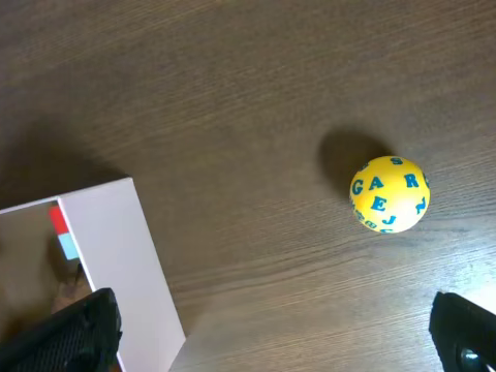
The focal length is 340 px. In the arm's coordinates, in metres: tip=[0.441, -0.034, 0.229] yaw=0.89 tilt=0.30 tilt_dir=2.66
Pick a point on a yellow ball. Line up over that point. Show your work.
Yellow ball: pixel (389, 184)
Where the gripper would land: (295, 189)
Gap right in the picture: about 0.075 m
Gap up in the picture: about 0.014 m
Picture right, in the arm's axes = (cos(yaw), sin(yaw)) = (cos(0.89), sin(0.89)) = (0.629, 0.777)
Picture up, in the arm's axes = (-sin(yaw), cos(yaw)) = (-0.777, 0.629)
Move = gap right * picture right + gap up * picture up = 0.075 * (0.629, 0.777) + 0.014 * (-0.777, 0.629) = (0.036, 0.067) m
New position = tip + move = (0.441, -0.034) + (0.036, 0.067) = (0.477, 0.033) m
Length of the move = sqrt(0.036^2 + 0.067^2) = 0.076 m
Lined up already (within 0.02 m)? 0.076 >= 0.02, so no
